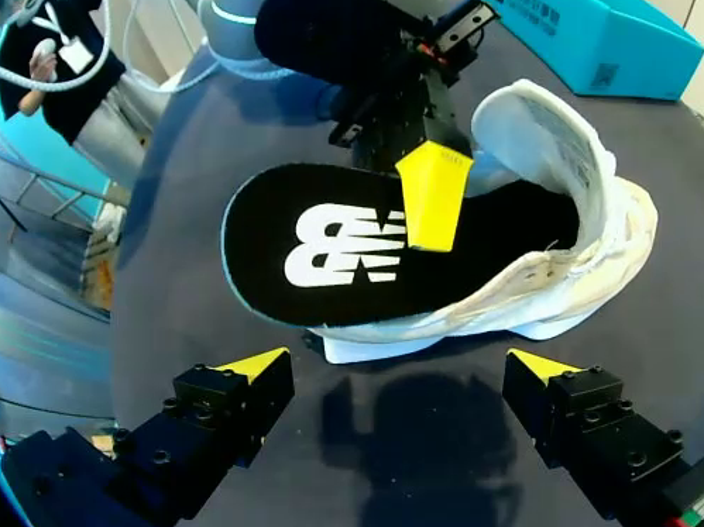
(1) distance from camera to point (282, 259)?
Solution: Roughly 9.2 centimeters.
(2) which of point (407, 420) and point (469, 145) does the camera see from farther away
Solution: Point (407, 420) is the farther one.
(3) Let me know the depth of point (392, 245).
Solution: It's roughly 11.1 centimeters from the lens.
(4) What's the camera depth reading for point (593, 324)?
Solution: It's about 17.3 centimeters away.
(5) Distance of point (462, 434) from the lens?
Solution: Maybe 17.3 centimeters.
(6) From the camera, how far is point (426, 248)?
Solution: Roughly 10.9 centimeters from the viewpoint.
